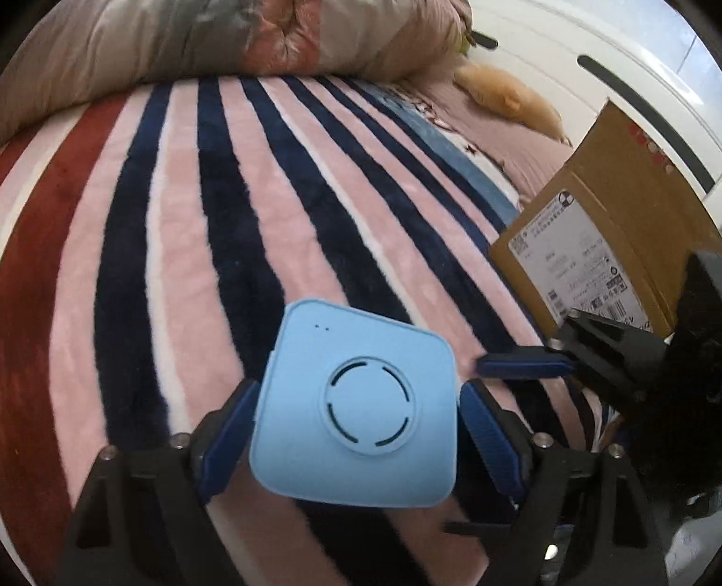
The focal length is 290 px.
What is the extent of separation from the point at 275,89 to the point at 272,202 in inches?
11.36

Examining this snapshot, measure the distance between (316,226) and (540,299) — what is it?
0.19 meters

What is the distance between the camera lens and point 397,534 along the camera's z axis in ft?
0.31

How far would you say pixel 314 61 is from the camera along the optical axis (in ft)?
1.20

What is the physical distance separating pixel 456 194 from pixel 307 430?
0.28 meters

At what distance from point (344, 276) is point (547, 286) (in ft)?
0.53

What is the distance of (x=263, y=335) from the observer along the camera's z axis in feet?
0.43

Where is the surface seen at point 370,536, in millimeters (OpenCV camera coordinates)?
(4, 105, 91)

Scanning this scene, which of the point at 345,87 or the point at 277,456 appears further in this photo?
the point at 345,87

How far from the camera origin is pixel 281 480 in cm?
7.6

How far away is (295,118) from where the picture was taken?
281 millimetres

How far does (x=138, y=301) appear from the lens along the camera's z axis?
112 millimetres

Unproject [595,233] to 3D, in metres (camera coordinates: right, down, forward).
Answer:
(0.167, -0.044, 0.151)

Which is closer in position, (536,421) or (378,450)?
(378,450)

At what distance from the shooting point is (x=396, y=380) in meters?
0.11

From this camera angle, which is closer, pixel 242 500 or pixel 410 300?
pixel 242 500

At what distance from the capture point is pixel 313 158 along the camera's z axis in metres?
0.24

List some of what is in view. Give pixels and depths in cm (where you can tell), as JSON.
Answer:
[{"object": "striped blanket", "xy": [213, 212], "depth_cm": 16.2}, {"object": "cardboard box", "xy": [610, 221]}]
